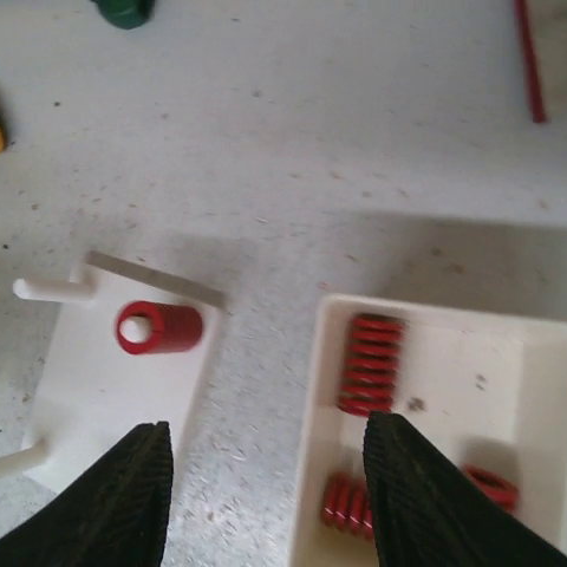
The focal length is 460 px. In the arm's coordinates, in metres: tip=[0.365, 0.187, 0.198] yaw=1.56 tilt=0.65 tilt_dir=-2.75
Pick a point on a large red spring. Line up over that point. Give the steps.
Large red spring: at (370, 372)
Where the gripper would land: (348, 378)
Error right in the picture ≈ 0.011 m
Error up in the picture ≈ 0.003 m
Picture right, in the arm's axes = (cos(yaw), sin(yaw)) = (cos(1.56), sin(1.56)) = (0.011, 1.000)
Picture up, in the arm's axes = (-sin(yaw), cos(yaw)) = (-1.000, 0.011)
Move = error right · picture right + error up · picture up = 0.011 · (0.011, 1.000) + 0.003 · (-1.000, 0.011) = (-0.003, 0.011) m
Goal = tip + move = (0.365, 0.187) + (-0.003, 0.011) = (0.362, 0.198) m
Distance to move = √((-0.003)² + 0.011²) = 0.011 m
Lined up before the move (within 0.02 m)? 0.011 < 0.02, so yes
